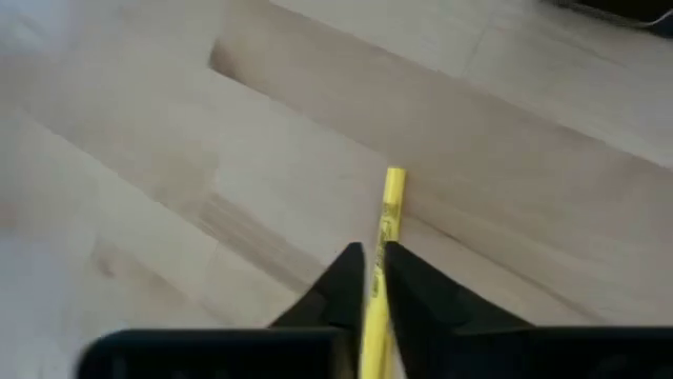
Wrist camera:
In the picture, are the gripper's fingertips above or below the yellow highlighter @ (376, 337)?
above

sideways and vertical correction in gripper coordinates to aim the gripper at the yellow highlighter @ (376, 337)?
0.4 in right and 3.1 in down

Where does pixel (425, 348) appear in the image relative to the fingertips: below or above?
below

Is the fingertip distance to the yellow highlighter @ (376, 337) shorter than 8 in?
yep

